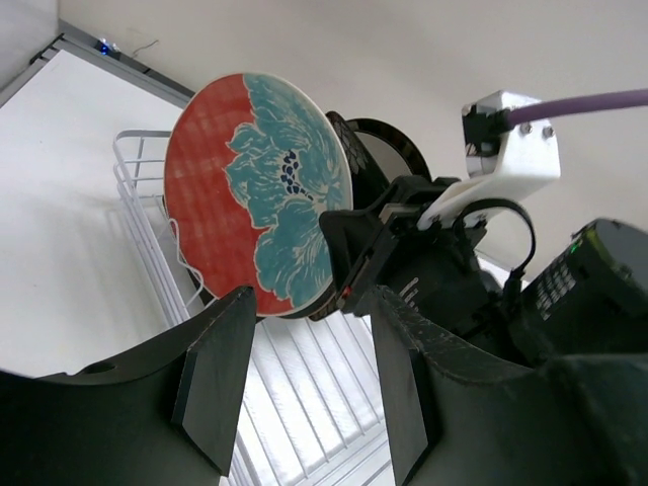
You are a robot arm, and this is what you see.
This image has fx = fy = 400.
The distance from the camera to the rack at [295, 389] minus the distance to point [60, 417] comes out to 0.414 m.
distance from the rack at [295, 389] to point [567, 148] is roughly 0.631 m
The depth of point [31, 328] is 0.354 m.
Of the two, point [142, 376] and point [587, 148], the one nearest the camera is point [142, 376].
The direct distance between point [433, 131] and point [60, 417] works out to 0.707 m.
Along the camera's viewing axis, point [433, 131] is 0.682 m out.
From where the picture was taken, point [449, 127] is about 0.677 m away.
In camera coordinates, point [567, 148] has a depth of 0.705 m.
